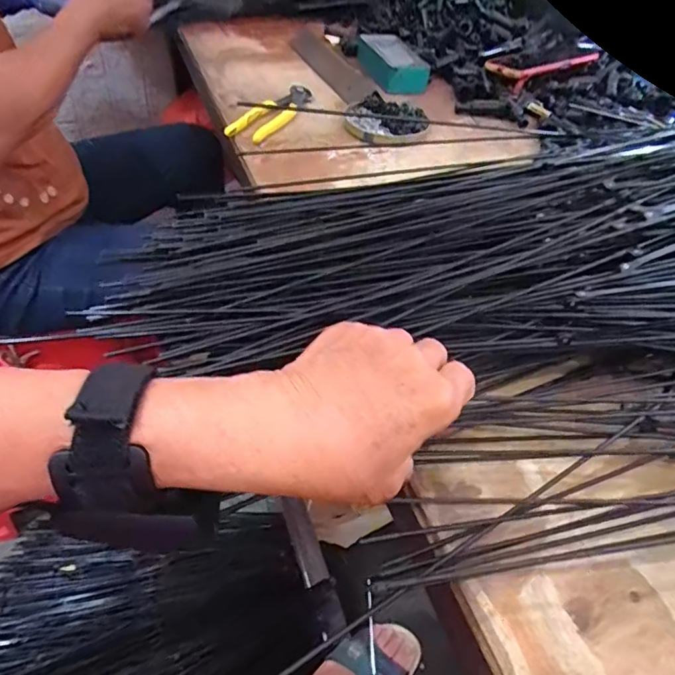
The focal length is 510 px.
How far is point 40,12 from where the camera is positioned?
73.4 centimetres

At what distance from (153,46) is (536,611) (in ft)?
4.070

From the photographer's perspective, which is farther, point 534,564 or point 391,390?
point 534,564

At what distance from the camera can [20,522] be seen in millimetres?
1043

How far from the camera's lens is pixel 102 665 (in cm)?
71.0

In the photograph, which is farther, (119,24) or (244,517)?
(244,517)

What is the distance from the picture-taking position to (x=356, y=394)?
0.218 meters

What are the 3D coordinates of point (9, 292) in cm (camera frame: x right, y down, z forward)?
(-44.0, -6.1, 68.4)

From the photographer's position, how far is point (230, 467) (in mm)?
193

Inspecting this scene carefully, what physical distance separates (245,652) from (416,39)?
0.971 m

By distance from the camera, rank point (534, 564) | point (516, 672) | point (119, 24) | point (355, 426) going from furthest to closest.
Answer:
point (119, 24) → point (534, 564) → point (516, 672) → point (355, 426)

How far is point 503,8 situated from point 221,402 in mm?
920

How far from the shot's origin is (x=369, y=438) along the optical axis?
20.9cm

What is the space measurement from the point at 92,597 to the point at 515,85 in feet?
3.424

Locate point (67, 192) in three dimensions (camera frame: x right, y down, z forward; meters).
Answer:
(-0.393, -0.211, 0.743)

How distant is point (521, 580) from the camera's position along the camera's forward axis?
262 mm

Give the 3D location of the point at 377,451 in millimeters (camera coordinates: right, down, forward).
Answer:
(17, 48, 213)

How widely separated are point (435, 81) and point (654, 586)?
716 mm

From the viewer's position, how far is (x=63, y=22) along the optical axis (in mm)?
514

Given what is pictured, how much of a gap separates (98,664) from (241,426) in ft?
2.381

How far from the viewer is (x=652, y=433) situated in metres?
0.320

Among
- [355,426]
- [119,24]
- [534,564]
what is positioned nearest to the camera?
[355,426]

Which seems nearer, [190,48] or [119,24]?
[119,24]
